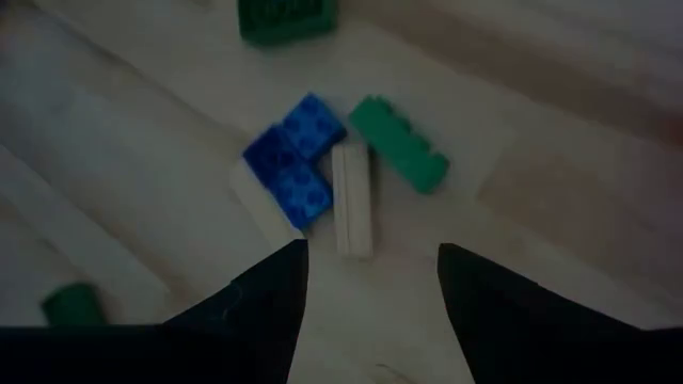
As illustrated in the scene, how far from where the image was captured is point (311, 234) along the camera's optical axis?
0.248 meters

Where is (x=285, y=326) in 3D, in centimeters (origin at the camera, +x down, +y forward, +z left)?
(3.1, 8.0, 1.4)

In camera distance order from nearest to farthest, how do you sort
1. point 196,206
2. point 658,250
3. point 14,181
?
point 658,250 → point 196,206 → point 14,181

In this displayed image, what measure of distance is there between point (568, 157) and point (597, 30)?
73 mm

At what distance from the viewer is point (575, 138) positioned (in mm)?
198

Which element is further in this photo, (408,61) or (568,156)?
(408,61)

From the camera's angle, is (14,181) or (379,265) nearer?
(379,265)

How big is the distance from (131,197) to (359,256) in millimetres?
207

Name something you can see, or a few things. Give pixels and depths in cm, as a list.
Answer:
- blue brick (294, 160): 22.8 cm
- tan wooden block (352, 201): 22.8 cm
- green brick (397, 145): 19.6 cm

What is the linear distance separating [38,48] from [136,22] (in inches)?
4.71

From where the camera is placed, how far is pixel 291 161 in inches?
9.00

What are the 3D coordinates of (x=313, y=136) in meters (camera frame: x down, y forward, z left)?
(-0.037, 0.225, 0.020)

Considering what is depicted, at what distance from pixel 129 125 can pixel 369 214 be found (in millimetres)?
226

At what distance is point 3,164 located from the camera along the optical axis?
346 mm

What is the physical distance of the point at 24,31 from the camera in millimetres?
334

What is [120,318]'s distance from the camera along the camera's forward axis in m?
0.303

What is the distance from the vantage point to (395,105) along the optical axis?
22.9 cm

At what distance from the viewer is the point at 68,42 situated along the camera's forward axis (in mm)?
317
